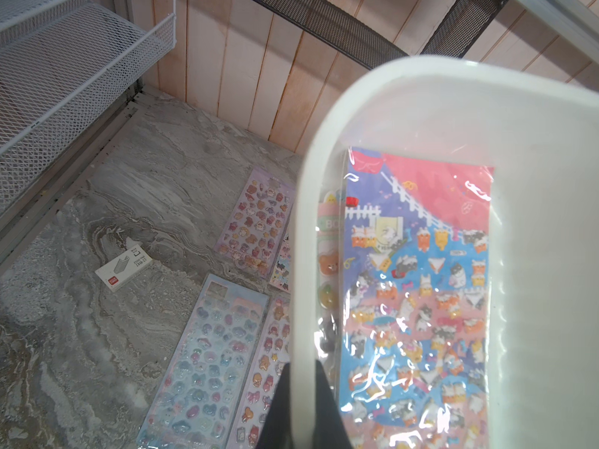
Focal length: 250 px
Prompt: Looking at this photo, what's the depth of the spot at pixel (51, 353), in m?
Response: It's 0.274 m away.

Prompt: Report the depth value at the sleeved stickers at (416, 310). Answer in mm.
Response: Roughly 130 mm.

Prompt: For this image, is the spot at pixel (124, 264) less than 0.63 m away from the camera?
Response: Yes

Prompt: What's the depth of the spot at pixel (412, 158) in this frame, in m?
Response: Estimated at 0.130 m.

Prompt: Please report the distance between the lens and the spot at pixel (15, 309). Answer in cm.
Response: It's roughly 28.2 cm from the lens.

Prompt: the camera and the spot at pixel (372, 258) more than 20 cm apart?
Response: No

